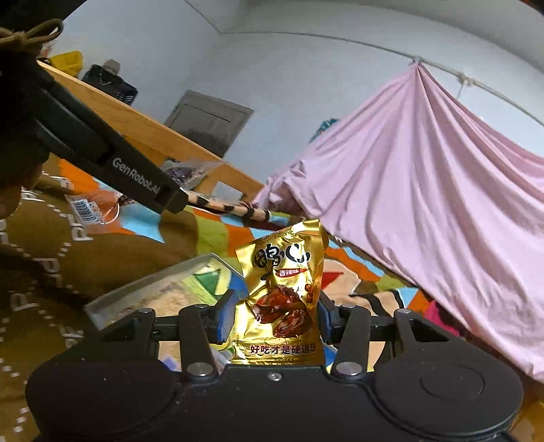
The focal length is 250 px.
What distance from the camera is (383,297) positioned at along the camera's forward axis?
0.52m

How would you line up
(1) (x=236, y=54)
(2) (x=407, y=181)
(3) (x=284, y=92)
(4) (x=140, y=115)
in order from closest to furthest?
(4) (x=140, y=115) → (2) (x=407, y=181) → (3) (x=284, y=92) → (1) (x=236, y=54)

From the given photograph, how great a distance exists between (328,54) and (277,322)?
165.8cm

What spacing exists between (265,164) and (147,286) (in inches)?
45.21

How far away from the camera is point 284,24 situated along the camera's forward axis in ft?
4.99

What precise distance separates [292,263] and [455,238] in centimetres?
69.2

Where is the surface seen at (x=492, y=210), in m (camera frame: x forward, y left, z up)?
(0.556, -0.654, 0.072)

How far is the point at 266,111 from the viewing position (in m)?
1.40

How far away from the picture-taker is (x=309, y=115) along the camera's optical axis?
1252 millimetres

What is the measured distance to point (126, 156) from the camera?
8.7 cm

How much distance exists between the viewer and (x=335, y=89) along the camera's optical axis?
47.24 inches

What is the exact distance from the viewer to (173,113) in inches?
75.54

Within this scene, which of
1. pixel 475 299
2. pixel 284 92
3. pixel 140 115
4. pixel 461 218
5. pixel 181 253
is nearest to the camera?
pixel 181 253

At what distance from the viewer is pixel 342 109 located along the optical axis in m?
1.16

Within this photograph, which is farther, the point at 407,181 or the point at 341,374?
the point at 407,181

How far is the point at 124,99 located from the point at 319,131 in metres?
1.62

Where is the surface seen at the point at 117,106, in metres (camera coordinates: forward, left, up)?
(0.375, 0.305, 0.247)

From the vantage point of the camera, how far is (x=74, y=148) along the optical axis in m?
0.06

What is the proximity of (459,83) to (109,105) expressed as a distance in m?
1.44

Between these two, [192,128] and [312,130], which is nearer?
[312,130]

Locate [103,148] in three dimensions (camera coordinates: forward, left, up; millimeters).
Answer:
(75, 65, 32)

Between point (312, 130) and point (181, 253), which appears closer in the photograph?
point (181, 253)

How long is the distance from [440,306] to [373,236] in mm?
300
